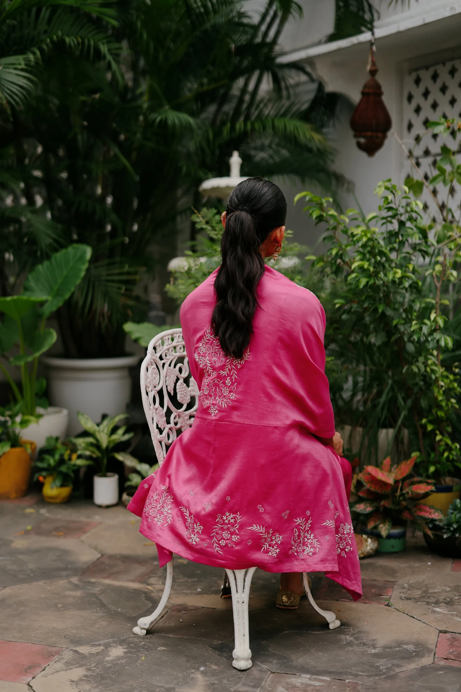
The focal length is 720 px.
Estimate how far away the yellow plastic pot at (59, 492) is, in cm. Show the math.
Edge pixels: (42, 489), (72, 489)
Actual span ≈ 18.3 cm
Span in the image = 72 - 42 = 30 px
Distance = focal length × actual span / span in the image = 720 × 18.3 / 30 = 439.2 cm
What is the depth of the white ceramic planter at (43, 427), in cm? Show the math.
Edge pixels: (20, 430), (66, 430)
Actual span ≈ 30.3 cm
Span in the image = 66 - 20 = 46 px
Distance = focal length × actual span / span in the image = 720 × 30.3 / 46 = 474.3 cm
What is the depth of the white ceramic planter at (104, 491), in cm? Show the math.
Edge pixels: (107, 472), (107, 506)
Actual span ≈ 20.3 cm
Span in the image = 506 - 472 = 34 px
Distance = focal length × actual span / span in the image = 720 × 20.3 / 34 = 429.9 cm
